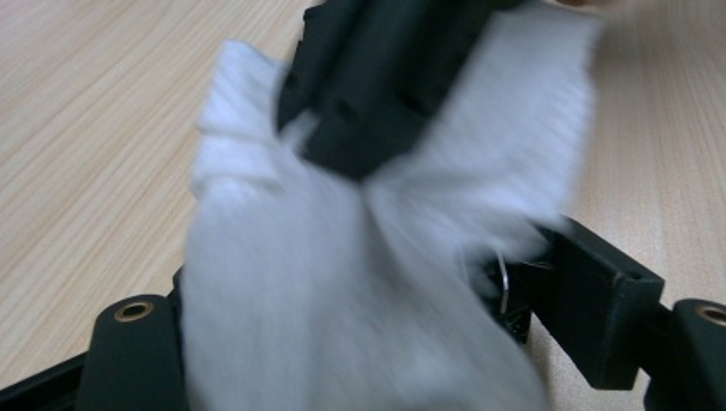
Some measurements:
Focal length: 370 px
Q1. Depth estimate for the surface at column 600, row 391, please.
A. 0.361 meters
B. 0.741 meters
C. 0.085 meters
D. 0.176 meters
A1. C.

Q2. Depth estimate for the surface at column 670, row 208, please.
A. 0.196 meters
B. 0.118 meters
A2. B.

Q3. Depth estimate for the surface at column 29, row 89, please.
A. 0.205 meters
B. 0.342 meters
C. 0.123 meters
A3. A.

Q4. Depth estimate for the surface at column 567, row 240, please.
A. 0.146 meters
B. 0.072 meters
A4. B.

Q5. Depth estimate for the surface at column 701, row 175, please.
A. 0.237 meters
B. 0.453 meters
C. 0.123 meters
A5. C.

